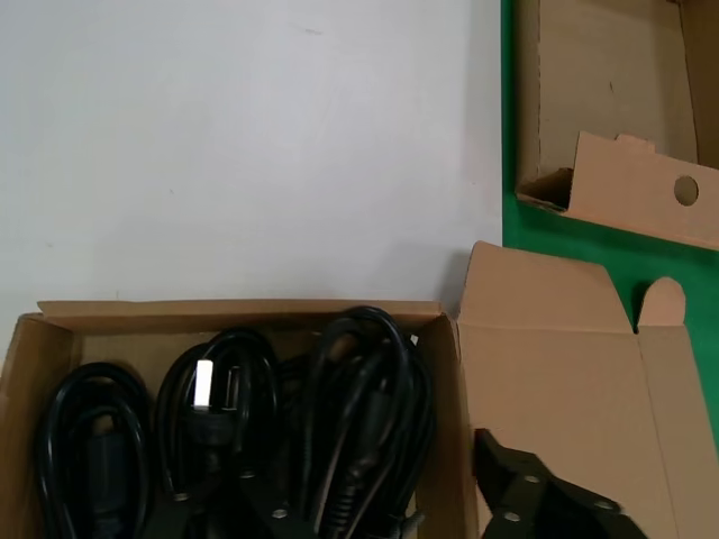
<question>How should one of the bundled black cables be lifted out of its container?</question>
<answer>Grasp the bundle and lift gently.</answer>
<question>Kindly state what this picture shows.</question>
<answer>The picture shows coiled black power cables in an open cardboard box, with a second open cardboard box nearby and parts of a black gripper in the foreground.</answer>
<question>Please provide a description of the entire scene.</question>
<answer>An open cardboard box holding several bundled black cables rests on a white surface, with its lid folded open to the right. Another open cardboard box, which appears empty, is in the upper right over a green surface. Dark gripper parts are visible along the bottom edge of the photo.</answer>
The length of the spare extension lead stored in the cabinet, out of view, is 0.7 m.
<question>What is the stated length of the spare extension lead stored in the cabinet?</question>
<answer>The stated length of the spare extension lead is 0.7 m.</answer>
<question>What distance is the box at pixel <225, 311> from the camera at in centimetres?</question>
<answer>Roughly 20.0 cm</answer>
